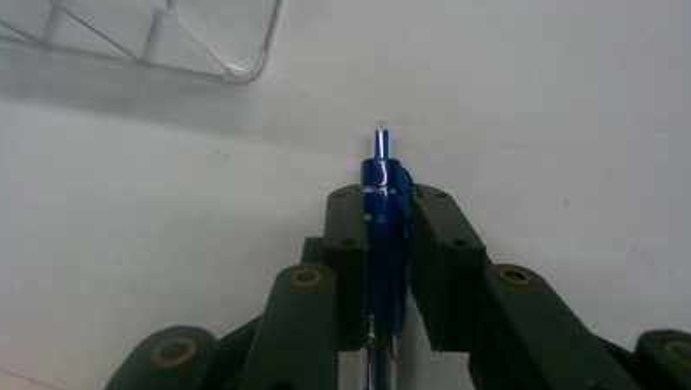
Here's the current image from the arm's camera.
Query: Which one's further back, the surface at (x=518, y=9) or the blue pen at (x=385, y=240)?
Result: surface at (x=518, y=9)
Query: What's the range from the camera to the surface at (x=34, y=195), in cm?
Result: 13.7
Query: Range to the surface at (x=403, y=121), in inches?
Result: 4.8
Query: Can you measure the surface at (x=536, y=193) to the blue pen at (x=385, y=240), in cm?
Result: 5.3
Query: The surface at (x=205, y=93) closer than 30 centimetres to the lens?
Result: Yep
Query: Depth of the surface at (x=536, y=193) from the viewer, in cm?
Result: 11.3
